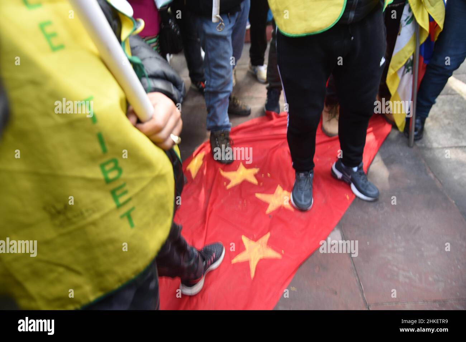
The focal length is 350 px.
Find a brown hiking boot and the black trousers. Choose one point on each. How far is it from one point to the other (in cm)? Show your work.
Brown hiking boot: at (330, 119), depth ≈ 220.2 cm
Black trousers: at (349, 79), depth ≈ 144.3 cm
Difference in the image plane ≈ 14.3 cm
Depth difference = 220.2 − 144.3 = 75.9 cm
Straight-line distance = √(difference in the image plane² + depth difference²) = √(14.3² + 75.9²) = 77.2 cm
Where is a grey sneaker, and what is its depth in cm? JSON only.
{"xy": [355, 180], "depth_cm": 181.1}
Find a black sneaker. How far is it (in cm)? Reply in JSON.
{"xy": [209, 264], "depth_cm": 154.4}
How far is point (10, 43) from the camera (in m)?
0.644
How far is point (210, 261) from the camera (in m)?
1.540
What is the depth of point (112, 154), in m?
0.744
